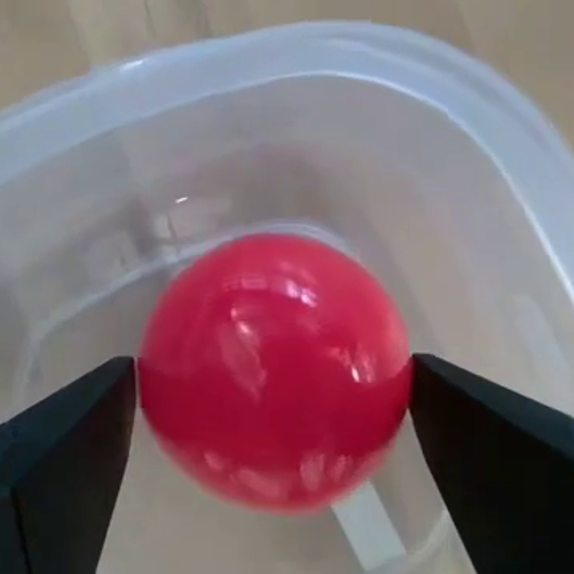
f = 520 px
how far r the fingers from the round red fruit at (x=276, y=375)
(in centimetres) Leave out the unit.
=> 2.1
